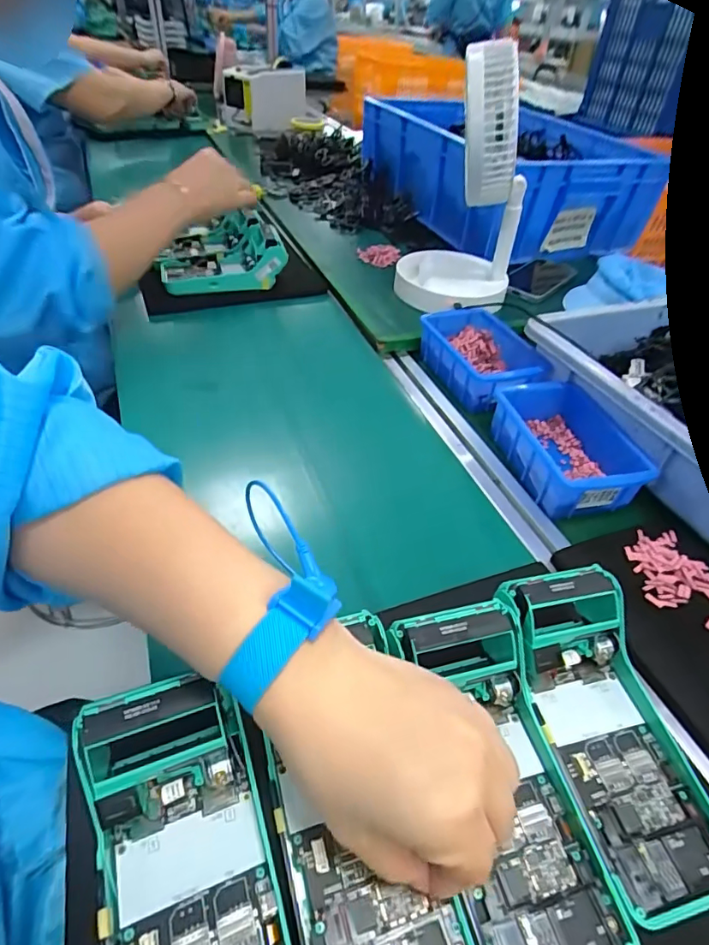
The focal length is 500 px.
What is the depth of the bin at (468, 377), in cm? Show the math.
Opposite edges: (421, 316), (551, 375)
Physical size: about 16.8 cm
Apparent size = sqrt((551 - 421)^2 + (375 - 316)^2) = 143 px
Depth = focal length * physical size / apparent size = 500 * 16.8 / 143 = 58.7 cm
